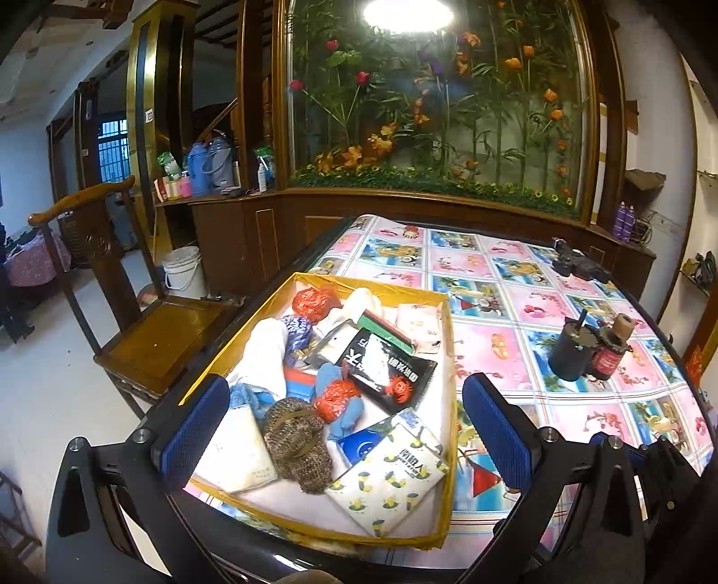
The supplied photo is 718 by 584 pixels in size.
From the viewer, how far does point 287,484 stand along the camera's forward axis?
18.1 centimetres

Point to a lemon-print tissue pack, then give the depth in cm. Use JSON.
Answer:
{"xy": [388, 481], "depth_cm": 15.2}

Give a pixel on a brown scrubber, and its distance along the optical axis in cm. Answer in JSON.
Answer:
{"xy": [296, 443], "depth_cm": 18.3}

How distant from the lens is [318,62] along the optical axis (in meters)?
1.149

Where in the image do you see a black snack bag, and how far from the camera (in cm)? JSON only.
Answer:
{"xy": [386, 373], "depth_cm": 25.0}

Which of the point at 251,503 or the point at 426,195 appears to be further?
the point at 426,195

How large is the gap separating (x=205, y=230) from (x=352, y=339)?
5.446 feet

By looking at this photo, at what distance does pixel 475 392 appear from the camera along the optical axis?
93 millimetres

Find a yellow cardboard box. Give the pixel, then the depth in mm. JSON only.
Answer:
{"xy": [450, 360], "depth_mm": 266}

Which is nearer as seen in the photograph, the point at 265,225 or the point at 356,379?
the point at 356,379

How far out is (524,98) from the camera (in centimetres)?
96.7

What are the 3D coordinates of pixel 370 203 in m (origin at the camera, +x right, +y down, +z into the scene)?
(0.133, -0.486, 1.416)

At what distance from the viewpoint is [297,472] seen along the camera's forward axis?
6.83 inches

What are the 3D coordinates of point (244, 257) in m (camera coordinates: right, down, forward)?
(-0.611, -0.225, 1.600)

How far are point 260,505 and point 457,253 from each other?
61.4 centimetres

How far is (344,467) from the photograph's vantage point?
0.632ft

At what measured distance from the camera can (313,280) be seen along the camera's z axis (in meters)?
0.411

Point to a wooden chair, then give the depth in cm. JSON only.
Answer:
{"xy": [148, 333], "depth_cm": 75.1}

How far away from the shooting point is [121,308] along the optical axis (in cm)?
72.7

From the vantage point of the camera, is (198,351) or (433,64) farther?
(433,64)

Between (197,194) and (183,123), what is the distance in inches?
31.09

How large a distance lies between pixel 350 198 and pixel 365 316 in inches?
48.36
